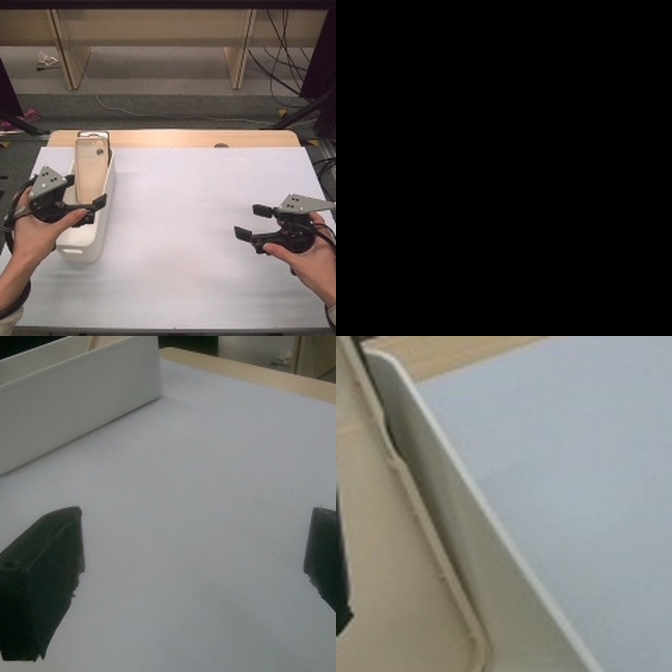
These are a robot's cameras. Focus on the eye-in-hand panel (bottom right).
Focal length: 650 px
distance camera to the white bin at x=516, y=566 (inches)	7.3
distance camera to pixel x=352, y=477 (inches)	10.0
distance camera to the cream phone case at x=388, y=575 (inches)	10.1
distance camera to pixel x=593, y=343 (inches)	17.0
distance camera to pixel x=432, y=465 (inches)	9.9
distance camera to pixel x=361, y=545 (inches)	10.0
